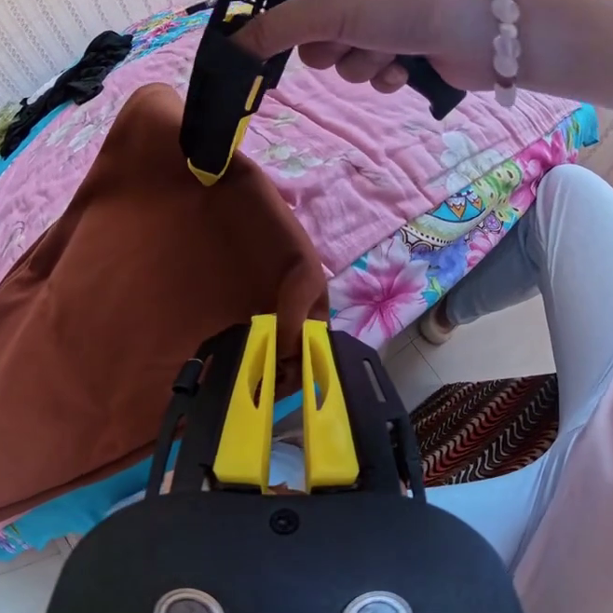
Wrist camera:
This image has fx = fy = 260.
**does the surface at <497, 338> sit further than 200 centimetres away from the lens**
no

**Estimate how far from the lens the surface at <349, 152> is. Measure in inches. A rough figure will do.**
approx. 9 inches

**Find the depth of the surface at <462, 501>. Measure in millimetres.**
approx. 150 millimetres

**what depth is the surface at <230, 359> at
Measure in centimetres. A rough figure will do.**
approx. 9 centimetres

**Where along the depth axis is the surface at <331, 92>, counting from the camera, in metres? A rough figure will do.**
approx. 0.27 metres

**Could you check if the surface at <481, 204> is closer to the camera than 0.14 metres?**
no

